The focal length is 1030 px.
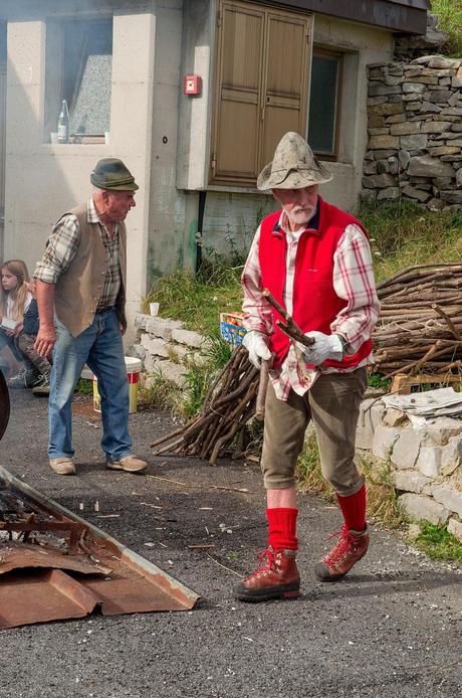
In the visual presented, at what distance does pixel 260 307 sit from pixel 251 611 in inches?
57.2

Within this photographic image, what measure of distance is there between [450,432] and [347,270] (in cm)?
177

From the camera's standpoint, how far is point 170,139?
1048 centimetres

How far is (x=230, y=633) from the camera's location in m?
4.50

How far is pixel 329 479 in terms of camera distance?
502cm

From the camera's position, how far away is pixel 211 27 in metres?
10.2

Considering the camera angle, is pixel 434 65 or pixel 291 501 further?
pixel 434 65

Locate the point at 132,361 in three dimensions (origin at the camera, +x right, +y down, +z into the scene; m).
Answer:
(-0.86, 0.11, 8.86)

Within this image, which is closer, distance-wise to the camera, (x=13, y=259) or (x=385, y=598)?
(x=385, y=598)

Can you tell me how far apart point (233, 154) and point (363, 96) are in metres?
2.54

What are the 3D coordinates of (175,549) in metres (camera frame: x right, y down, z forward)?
(-0.31, 1.11, 5.66)

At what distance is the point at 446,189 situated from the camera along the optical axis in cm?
1189

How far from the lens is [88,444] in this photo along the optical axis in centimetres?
815

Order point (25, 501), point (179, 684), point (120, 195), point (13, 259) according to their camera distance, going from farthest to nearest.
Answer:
point (13, 259)
point (120, 195)
point (25, 501)
point (179, 684)

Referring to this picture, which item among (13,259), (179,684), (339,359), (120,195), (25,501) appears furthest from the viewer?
(13,259)

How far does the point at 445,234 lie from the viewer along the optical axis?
36.8 feet

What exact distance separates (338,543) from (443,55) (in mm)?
8916

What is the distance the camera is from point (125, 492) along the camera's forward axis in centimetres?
679

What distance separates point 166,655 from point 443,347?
138 inches

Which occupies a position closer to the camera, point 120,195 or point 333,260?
point 333,260

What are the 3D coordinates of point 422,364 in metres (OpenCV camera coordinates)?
(1.30, 0.11, 6.94)

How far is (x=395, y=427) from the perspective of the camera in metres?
6.41

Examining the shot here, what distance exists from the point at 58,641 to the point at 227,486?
9.30 ft
